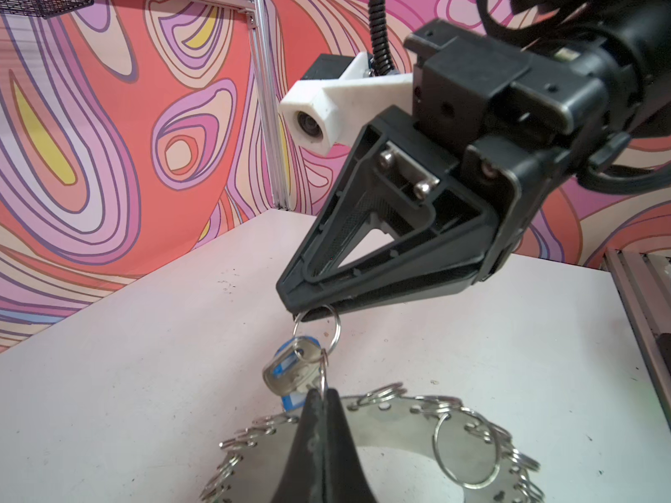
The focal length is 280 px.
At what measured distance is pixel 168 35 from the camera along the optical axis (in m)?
0.51

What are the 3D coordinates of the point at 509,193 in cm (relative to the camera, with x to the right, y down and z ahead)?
(5.0, -1.6, 8.4)

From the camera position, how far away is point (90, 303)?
0.48 metres

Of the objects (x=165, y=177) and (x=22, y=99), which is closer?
(x=22, y=99)

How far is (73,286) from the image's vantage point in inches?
18.04

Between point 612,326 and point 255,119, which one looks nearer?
point 612,326

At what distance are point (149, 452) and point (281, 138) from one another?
27.16 inches

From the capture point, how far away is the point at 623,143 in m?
0.12

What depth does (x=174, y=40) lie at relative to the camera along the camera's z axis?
1.718 feet

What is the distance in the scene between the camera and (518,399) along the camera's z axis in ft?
0.94

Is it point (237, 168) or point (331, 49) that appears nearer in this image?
point (331, 49)

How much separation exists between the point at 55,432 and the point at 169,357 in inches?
4.51

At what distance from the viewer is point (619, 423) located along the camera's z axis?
10.48 inches

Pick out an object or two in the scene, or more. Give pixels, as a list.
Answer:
- blue-tagged key (295,371)

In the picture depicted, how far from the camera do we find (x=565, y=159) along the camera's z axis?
84 millimetres

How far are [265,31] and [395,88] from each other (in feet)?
2.27

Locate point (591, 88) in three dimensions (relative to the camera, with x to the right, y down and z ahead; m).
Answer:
(0.065, -0.039, 0.075)

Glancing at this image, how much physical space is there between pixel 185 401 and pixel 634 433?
422mm
